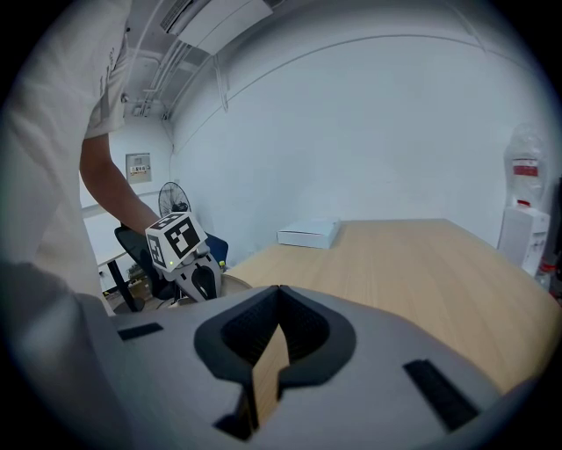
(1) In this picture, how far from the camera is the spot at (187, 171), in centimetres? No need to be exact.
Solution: 178 centimetres
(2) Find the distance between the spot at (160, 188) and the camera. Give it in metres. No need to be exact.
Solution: 1.90 metres
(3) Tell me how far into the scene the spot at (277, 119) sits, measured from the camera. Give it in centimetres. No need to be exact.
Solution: 91 centimetres
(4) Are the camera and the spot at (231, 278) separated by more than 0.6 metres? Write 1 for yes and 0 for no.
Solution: 0
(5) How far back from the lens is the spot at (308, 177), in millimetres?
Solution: 922 millimetres
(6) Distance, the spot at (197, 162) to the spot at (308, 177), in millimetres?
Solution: 1620 millimetres
